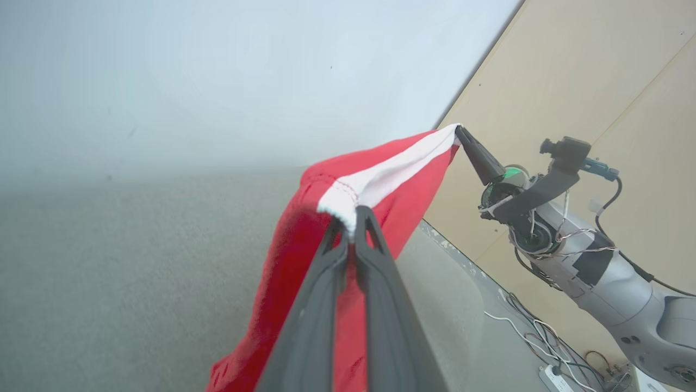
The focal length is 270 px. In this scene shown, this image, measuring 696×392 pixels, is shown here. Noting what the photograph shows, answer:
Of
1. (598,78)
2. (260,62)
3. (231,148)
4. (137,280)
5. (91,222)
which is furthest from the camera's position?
(598,78)

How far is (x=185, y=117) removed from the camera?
0.479 meters

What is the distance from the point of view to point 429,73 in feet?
3.347

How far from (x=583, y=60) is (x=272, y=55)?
40.94 inches

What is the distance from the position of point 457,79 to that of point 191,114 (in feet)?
3.581

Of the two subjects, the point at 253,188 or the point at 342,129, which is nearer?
the point at 253,188

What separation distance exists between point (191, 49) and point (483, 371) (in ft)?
3.805

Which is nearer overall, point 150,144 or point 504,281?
point 150,144

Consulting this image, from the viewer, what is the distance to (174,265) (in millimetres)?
304

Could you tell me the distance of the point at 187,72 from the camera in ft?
1.423

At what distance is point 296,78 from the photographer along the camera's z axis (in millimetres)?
614

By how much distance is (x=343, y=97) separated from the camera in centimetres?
77.5

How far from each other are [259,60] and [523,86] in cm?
97.5

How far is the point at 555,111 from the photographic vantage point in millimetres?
948

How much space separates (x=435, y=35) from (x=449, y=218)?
75.7 cm

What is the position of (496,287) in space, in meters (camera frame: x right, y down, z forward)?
(0.755, 0.407, 1.347)

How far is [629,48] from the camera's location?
31.37 inches

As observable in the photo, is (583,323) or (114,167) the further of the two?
(583,323)

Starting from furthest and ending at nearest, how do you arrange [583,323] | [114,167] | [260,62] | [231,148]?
[583,323] > [231,148] > [260,62] > [114,167]

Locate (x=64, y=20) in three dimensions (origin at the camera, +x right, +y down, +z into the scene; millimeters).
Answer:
(-346, -227, 291)

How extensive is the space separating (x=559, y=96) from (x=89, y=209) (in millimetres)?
1314

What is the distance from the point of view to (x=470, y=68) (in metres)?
1.119

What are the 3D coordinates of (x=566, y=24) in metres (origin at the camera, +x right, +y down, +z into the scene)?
(0.751, -0.637, 0.871)
